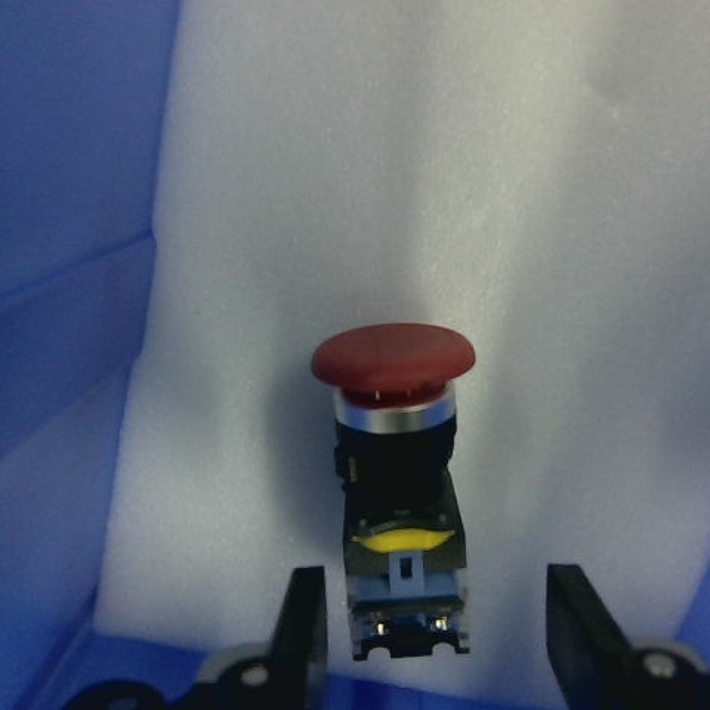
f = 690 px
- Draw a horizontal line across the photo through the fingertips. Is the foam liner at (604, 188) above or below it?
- above
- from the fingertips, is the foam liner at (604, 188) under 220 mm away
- yes
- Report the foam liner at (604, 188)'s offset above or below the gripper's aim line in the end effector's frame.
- 97 mm up
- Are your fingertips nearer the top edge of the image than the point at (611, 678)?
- yes
